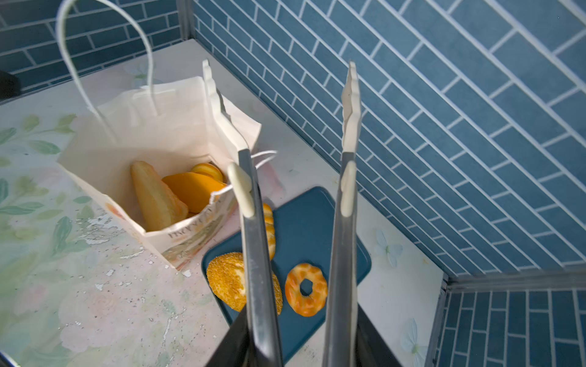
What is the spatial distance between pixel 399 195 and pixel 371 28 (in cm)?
41.3

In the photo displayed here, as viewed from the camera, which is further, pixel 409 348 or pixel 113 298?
pixel 409 348

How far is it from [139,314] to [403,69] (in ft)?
2.239

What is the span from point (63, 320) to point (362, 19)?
29.35 inches

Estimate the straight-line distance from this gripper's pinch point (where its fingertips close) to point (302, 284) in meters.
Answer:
0.429

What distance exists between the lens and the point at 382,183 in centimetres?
63.1

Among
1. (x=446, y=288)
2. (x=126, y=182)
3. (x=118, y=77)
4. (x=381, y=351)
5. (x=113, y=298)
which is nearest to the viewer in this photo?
(x=381, y=351)

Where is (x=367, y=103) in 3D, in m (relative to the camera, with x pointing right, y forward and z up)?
(0.171, 0.506, 0.204)

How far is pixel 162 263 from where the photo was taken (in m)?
0.428

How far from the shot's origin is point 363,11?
15.81 inches

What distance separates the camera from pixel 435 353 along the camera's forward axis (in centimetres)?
62.2

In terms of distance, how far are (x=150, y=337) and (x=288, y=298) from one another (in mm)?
267

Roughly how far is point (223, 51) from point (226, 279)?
0.657m

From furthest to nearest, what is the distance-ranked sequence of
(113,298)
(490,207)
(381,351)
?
1. (490,207)
2. (113,298)
3. (381,351)

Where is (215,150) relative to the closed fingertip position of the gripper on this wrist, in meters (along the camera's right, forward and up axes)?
(-0.162, 0.314, 0.127)

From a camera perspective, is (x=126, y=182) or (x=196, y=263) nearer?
(x=126, y=182)

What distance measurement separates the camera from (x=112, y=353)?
0.354m

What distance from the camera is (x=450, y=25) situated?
34.9 centimetres

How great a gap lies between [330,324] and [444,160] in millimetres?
548

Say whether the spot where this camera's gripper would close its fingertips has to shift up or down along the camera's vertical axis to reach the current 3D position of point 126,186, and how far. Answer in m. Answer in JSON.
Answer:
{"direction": "up", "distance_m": 0.060}

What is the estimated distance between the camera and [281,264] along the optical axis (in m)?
0.505

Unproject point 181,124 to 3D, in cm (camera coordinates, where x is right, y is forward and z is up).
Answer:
(-19.2, 33.7, 10.4)

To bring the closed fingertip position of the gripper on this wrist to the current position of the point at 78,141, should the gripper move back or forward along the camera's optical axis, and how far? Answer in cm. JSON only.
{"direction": "forward", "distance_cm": 13.6}

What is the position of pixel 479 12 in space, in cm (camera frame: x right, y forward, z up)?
(28.5, 32.4, 26.4)

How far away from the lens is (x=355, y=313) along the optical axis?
2.76 inches

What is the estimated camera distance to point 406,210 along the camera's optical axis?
2.117 ft
